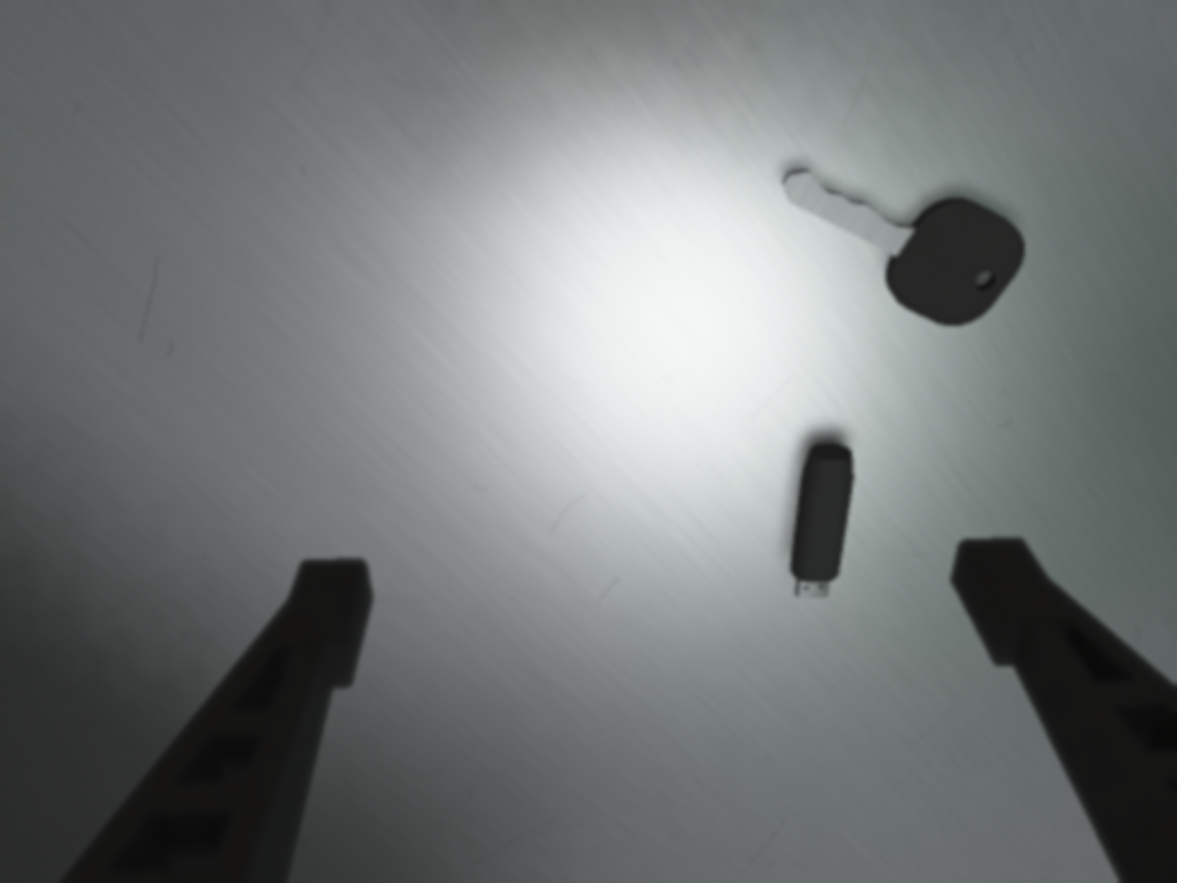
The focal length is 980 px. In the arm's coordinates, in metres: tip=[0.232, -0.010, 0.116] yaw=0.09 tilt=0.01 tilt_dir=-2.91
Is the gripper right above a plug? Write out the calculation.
Plug: at (821, 518)
Spot straight below the gripper: (629, 292)
Offset right in the picture ≈ 0.042 m
Offset up in the picture ≈ -0.052 m
Picture right, in the arm's axes = (cos(yaw), sin(yaw)) = (cos(0.09), sin(0.09)) = (0.996, 0.090)
Picture up, in the arm's axes = (-sin(yaw), cos(yaw)) = (-0.090, 0.996)
Move = offset right × picture right + offset up × picture up = 0.042 × (0.996, 0.090) + (-0.052) × (-0.090, 0.996) = (0.047, -0.048) m
Target = tip + move = (0.232, -0.010) + (0.047, -0.048) = (0.279, -0.058) m
Distance to move = √(0.047² + (-0.048)²) = 0.067 m
Lined up (within 0.02 m)? 0.067 ≥ 0.02, so no
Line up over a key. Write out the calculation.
Key: at (927, 249)
Spot straight below the gripper: (629, 292)
Offset right in the picture ≈ 0.058 m
Offset up in the picture ≈ 0.009 m
Picture right, in the arm's axes = (cos(yaw), sin(yaw)) = (cos(0.09), sin(0.09)) = (0.996, 0.090)
Picture up, in the arm's axes = (-sin(yaw), cos(yaw)) = (-0.090, 0.996)
Move = offset right × picture right + offset up × picture up = 0.058 × (0.996, 0.090) + 0.009 × (-0.090, 0.996) = (0.057, 0.014) m
Target = tip + move = (0.232, -0.010) + (0.057, 0.014) = (0.289, 0.004) m
Distance to move = √(0.057² + 0.014²) = 0.059 m
Lined up to begin with (within 0.02 m)? 0.059 ≥ 0.02, so no
